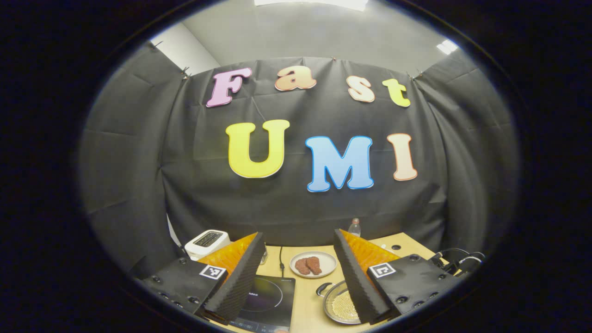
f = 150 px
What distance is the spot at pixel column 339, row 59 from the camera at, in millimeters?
~792 millimeters
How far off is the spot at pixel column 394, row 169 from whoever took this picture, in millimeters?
~719 millimeters
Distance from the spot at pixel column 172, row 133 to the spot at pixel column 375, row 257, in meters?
~1.220 meters
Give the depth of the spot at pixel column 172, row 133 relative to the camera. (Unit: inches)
~30.0 inches
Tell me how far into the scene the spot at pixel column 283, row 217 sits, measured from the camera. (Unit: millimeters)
~749 millimeters
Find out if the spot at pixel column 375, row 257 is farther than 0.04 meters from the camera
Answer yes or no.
yes
